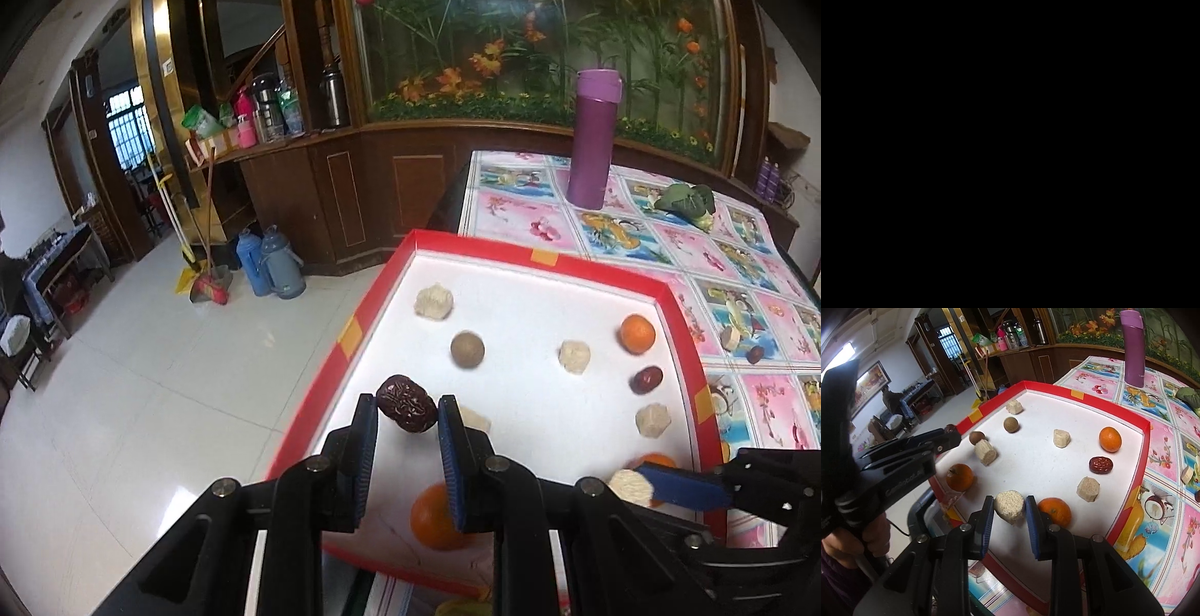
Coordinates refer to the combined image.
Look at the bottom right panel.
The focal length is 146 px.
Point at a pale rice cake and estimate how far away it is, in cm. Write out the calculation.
Position in the image: (1009, 506)
Edges: (998, 493), (1022, 517)
Apparent size = √((1022 − 998)² + (517 − 493)²) = 34 px
Actual size ≈ 2.9 cm
Depth = focal length × actual size ÷ apparent size = 146 × 2.9 ÷ 34 = 12.5 cm
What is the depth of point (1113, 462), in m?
0.14
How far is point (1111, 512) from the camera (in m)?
0.11
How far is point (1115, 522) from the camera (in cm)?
10.4
